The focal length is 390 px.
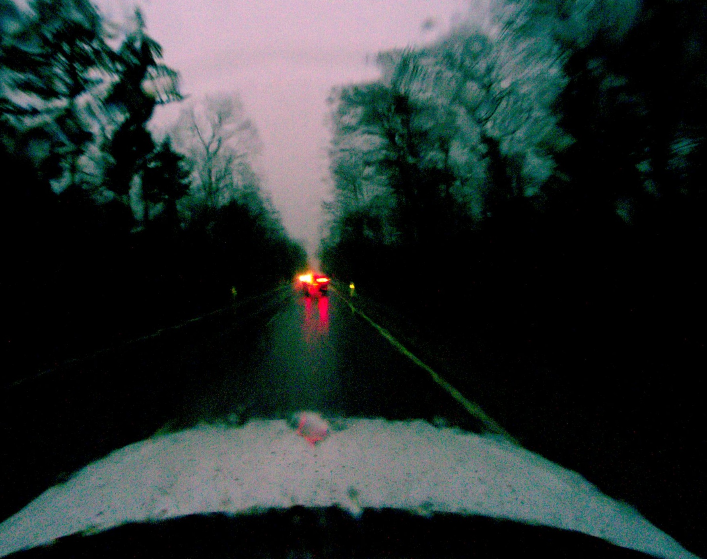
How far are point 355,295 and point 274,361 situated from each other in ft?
66.6

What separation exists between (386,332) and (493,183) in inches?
532

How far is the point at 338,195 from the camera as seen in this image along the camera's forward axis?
35.2 metres

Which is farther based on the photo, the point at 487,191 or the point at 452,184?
the point at 452,184

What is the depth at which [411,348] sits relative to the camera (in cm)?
821

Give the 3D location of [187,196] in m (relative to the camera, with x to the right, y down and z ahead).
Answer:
(-13.92, -6.83, 30.94)

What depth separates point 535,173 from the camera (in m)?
15.5

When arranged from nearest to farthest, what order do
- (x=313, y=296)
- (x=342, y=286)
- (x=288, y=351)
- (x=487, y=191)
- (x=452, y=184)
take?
(x=288, y=351) < (x=487, y=191) < (x=452, y=184) < (x=342, y=286) < (x=313, y=296)

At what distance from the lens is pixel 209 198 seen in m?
41.5

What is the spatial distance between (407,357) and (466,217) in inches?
707

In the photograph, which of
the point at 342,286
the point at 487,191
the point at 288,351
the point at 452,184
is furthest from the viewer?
the point at 342,286

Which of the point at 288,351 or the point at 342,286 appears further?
the point at 342,286

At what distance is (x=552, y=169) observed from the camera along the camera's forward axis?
14.3m

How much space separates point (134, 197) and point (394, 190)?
71.5 ft

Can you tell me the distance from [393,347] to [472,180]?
14.3 m

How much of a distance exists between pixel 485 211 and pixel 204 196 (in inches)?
1241

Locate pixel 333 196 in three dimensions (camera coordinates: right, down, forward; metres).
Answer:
(-1.82, -7.50, 35.36)

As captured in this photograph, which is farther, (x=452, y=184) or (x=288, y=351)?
(x=452, y=184)

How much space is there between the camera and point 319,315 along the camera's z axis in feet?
96.1

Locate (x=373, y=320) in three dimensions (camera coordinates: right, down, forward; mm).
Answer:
(616, 1308, 12554)

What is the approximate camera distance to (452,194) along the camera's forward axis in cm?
2441

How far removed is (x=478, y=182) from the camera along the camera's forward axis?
20.5 meters

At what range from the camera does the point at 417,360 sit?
7116 millimetres
